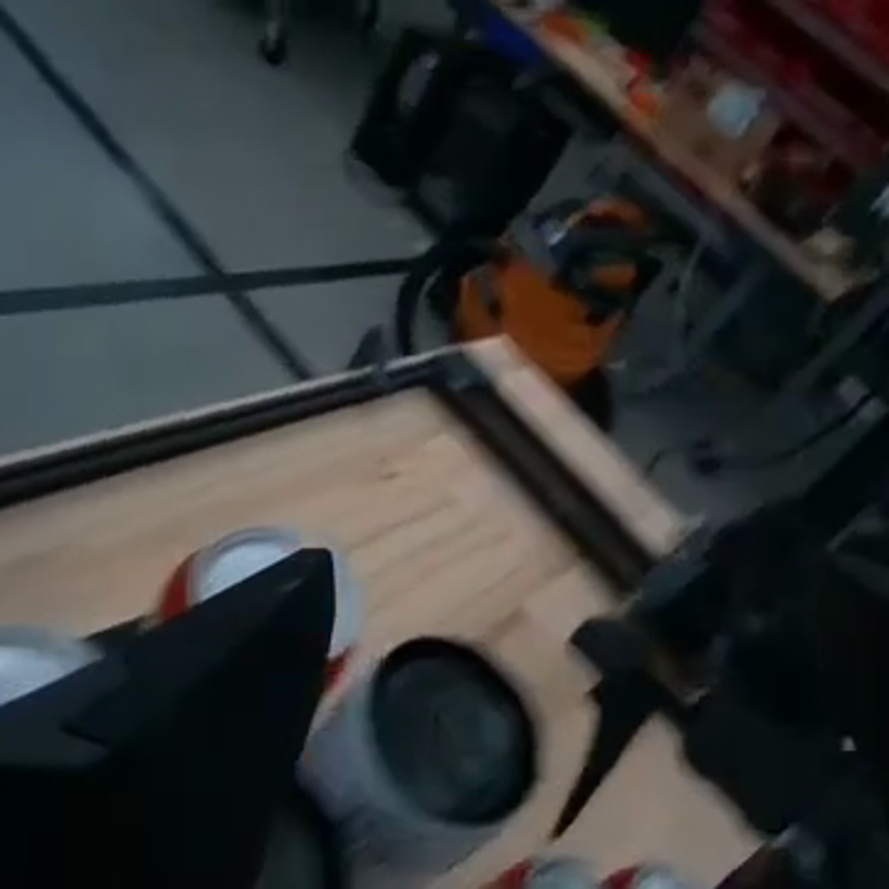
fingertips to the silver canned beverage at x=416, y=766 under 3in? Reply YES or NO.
NO
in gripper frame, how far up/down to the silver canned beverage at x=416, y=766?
3.5in down
